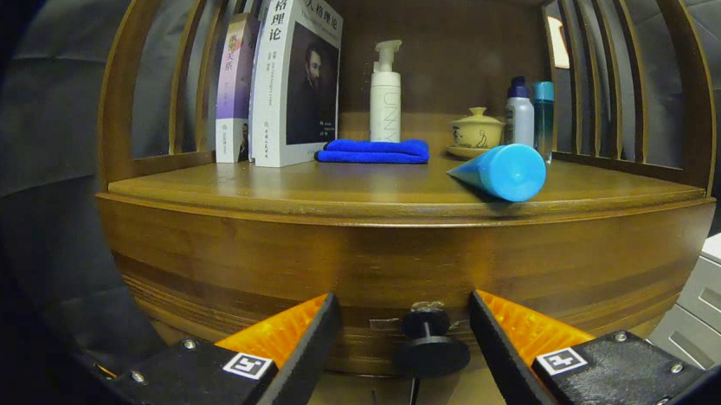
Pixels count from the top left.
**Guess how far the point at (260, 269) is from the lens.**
It's 15.1 cm away.

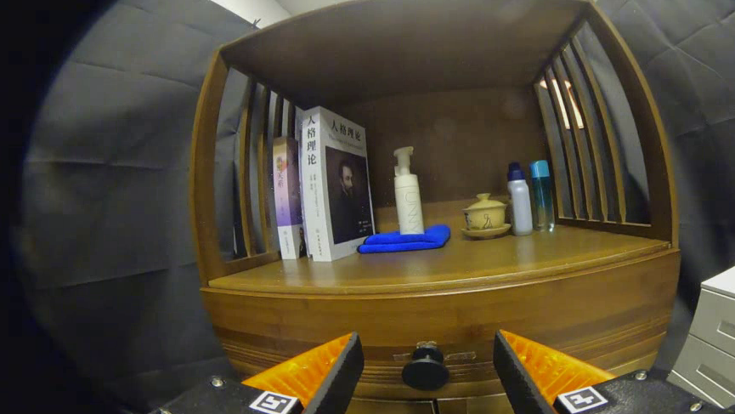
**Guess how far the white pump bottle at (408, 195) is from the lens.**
It's 41.5 cm away.

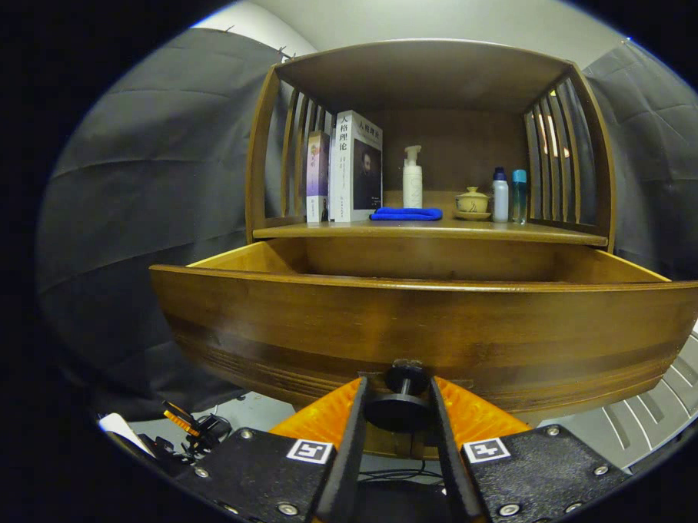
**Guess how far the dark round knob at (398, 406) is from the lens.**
It's 10.4 cm away.

